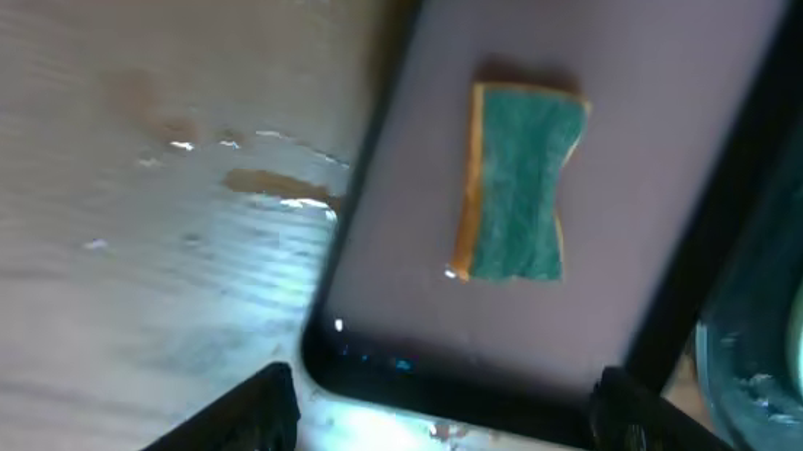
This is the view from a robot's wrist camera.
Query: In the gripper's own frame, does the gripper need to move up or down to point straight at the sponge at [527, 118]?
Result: Up
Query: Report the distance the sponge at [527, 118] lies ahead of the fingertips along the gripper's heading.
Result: About 13.8 cm
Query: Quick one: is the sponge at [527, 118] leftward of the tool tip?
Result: No
